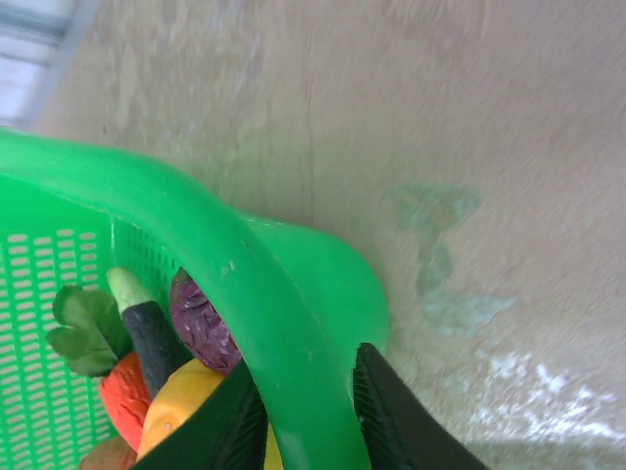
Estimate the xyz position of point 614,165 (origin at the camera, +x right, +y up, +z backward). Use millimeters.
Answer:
(85, 19, -106)

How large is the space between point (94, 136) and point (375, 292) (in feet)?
0.740

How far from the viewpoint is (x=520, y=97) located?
0.381 feet

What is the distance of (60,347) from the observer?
221 mm

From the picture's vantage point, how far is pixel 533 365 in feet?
0.417

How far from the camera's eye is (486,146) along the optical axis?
0.406ft

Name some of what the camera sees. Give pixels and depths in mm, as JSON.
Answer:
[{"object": "green basket", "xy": [225, 259], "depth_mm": 70}]

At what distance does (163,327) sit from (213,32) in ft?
0.482

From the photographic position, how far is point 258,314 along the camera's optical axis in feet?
0.226

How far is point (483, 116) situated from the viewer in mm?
123

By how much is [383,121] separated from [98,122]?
207mm

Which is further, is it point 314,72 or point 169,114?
point 169,114

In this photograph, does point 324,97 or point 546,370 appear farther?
point 324,97

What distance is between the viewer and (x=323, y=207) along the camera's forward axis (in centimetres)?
16.4

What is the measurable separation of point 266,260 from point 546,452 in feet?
0.415

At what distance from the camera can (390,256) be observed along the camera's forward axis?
0.493ft

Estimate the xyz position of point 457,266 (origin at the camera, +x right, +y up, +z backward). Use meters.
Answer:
(0.052, -0.012, -0.136)
